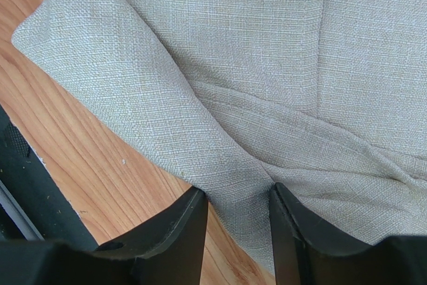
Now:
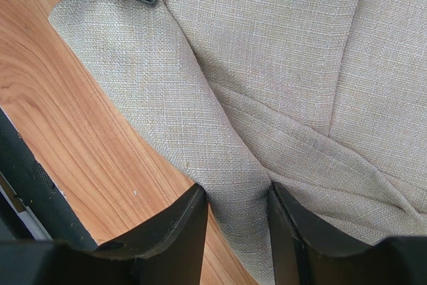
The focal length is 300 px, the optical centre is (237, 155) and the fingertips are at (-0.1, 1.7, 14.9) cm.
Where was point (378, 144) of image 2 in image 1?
[364, 119]
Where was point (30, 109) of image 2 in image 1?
[7, 65]
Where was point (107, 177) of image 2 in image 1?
[93, 144]
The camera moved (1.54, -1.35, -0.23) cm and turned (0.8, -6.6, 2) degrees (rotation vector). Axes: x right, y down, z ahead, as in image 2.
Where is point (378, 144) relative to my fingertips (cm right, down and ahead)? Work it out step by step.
Same point in image 1: (364, 119)
Lens distortion: small
Corrected for the turn = (364, 119) rotated by (-0.8, 6.6, -2) degrees = (405, 116)
Parallax in y = 116 - 144 = -28 px
Pixels from centre = 116 - 155 = -39 px
Depth = (focal length * move down - pixels from centre * move ahead) / parallax = (300 * (-1.35) - (-39) * (-0.23)) / (-28) = (-405 - 8.97) / (-28) = -413.97 / (-28) = 14.8 cm
Right of the camera = (x - centre x) * depth / focal length = (378 - 237) * 14.8 / 300 = 7.0 cm
Down from the camera = (y - centre y) * depth / focal length = (144 - 155) * 14.8 / 300 = -0.5 cm
From the fingertips = (right, down, depth) - fingertips = (7.0, -0.5, 14.8) - (-0.1, 1.7, 14.9) = (7.1, -2.2, -0.1) cm
Between the fingers? no
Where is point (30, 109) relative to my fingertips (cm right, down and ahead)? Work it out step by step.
Same point in image 1: (7, 65)
Lens distortion: small
Corrected for the turn = (7, 65) rotated by (-0.8, 6.6, -2) degrees = (56, 83)
Parallax in x = 56 - 30 = 26 px
Pixels from centre = 56 - 237 = -181 px
Depth = (focal length * move right - pixels from centre * move ahead) / parallax = (300 * 1.54 - (-181) * (-0.23)) / 26 = (462 - 41.63) / 26 = 420.37 / 26 = 16.2 cm
Right of the camera = (x - centre x) * depth / focal length = (30 - 237) * 16.2 / 300 = -11.2 cm
Down from the camera = (y - centre y) * depth / focal length = (109 - 155) * 16.2 / 300 = -2.5 cm
From the fingertips = (right, down, depth) - fingertips = (-11.2, -2.5, 16.2) - (-0.1, 1.7, 14.9) = (-11.1, -4.2, 1.3) cm
Between the fingers? no
